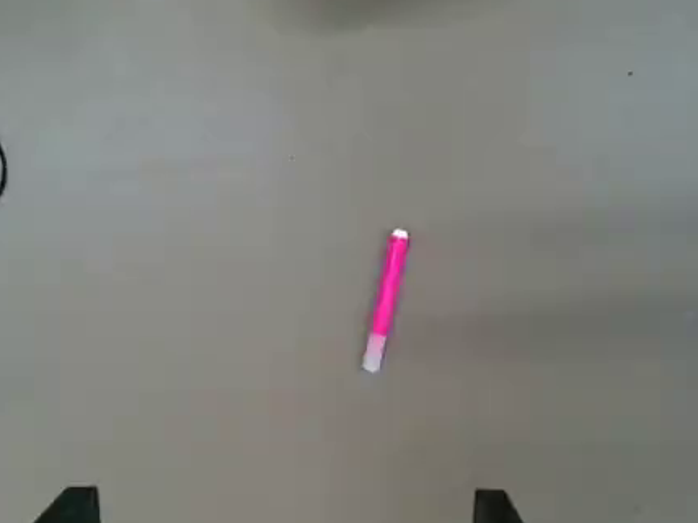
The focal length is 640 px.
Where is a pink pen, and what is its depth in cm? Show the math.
Pixel: (398, 240)
Edges: (371, 372), (401, 230)
Apparent size = sqrt((401 - 371)**2 + (372 - 230)**2) = 145 px
Real size ~ 13.3 cm
Depth = focal length * real size / apparent size = 640 * 13.3 / 145 = 58.7 cm
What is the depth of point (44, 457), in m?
0.623
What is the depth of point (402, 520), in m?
0.619
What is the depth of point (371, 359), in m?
0.583
